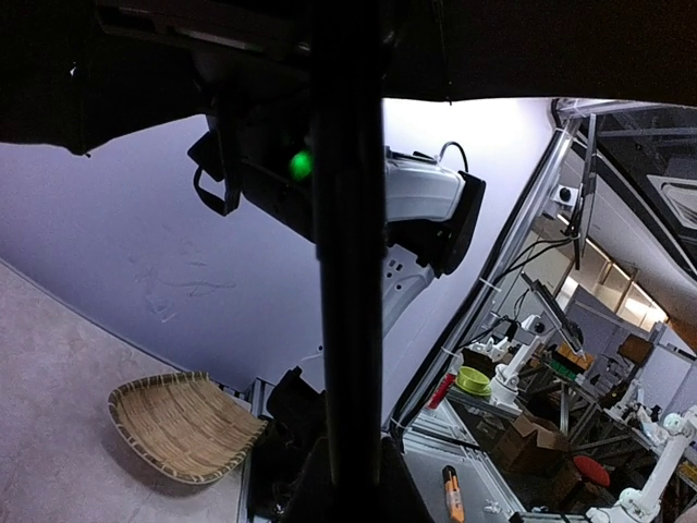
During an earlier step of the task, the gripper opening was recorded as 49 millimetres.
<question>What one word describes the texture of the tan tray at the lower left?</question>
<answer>Woven</answer>
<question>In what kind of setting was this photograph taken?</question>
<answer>The photograph was taken in an indoor robotics laboratory or workshop.</answer>
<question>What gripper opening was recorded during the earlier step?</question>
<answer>The recorded gripper opening was 49 millimetres.</answer>
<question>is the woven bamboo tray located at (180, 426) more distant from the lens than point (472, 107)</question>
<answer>no</answer>
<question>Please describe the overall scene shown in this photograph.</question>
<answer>The photograph shows a tilted view of a robotics workspace, with a dark vertical structure crossing the centre and a woven bamboo tray resting on a pale surface at the lower left. A white and black robot arm with a green light stands before a pale panel. In the background on the right, there are further white robot arms, metal framing, a cardboard box and assorted equipment.</answer>
